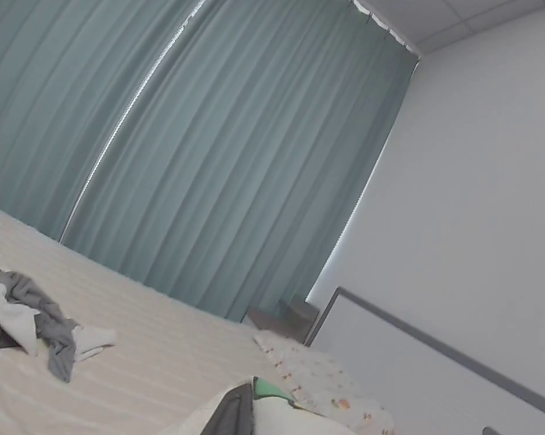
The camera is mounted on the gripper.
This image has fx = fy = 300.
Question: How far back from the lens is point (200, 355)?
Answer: 1.019 m

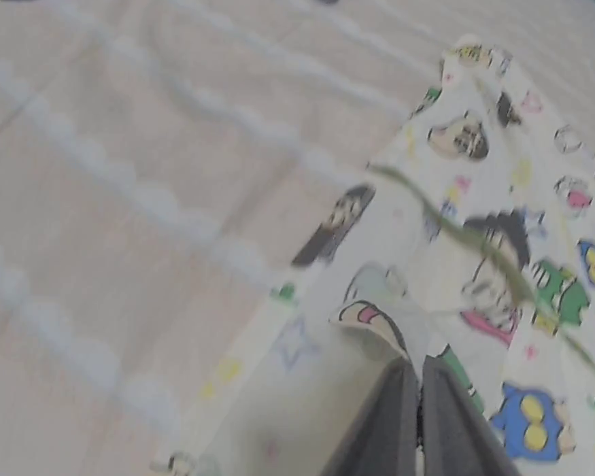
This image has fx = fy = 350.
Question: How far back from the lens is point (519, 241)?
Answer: 0.194 m

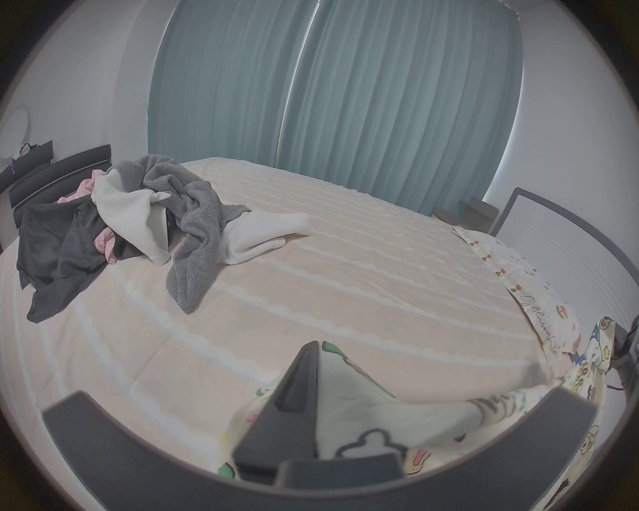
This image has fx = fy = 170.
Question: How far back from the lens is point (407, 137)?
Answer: 0.960 m

